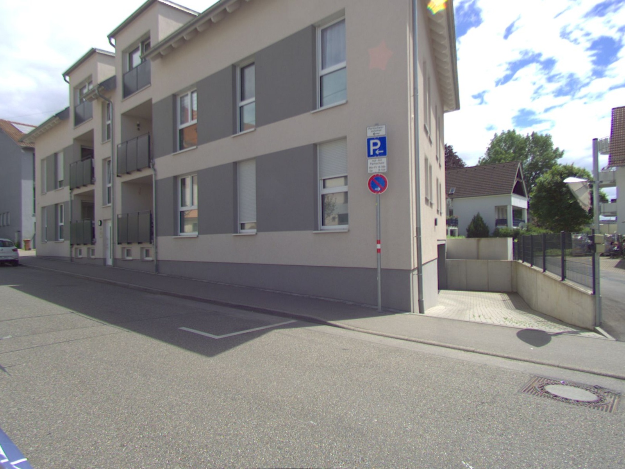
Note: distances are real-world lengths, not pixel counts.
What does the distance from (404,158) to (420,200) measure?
894mm

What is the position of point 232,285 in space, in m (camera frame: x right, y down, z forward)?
(-2.41, 1.47, 11.57)

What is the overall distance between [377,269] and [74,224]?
17.8 metres

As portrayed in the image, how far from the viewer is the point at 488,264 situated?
18741 millimetres

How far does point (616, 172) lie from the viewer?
3643 cm

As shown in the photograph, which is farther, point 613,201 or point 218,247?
point 613,201

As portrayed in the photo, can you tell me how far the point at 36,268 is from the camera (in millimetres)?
18224

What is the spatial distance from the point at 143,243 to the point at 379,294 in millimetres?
10539

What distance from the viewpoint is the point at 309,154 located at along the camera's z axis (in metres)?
9.70

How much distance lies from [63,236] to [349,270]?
63.5ft

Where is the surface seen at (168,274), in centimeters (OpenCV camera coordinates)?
(-524, 142, 1401)

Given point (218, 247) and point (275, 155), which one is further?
point (218, 247)

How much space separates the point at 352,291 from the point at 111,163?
14580 mm

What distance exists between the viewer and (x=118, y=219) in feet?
53.5

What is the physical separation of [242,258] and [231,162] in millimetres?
2861

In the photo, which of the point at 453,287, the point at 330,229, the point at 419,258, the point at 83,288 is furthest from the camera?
the point at 453,287

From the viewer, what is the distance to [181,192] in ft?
45.6

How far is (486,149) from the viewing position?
67.9 metres

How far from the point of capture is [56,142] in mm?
21816

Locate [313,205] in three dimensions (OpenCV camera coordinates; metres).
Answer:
(0.03, -0.69, 9.62)

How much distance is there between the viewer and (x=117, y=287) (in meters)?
12.5

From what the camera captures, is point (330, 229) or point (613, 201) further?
point (613, 201)

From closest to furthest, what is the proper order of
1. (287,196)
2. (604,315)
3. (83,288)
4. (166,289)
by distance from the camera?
1. (604,315)
2. (287,196)
3. (166,289)
4. (83,288)
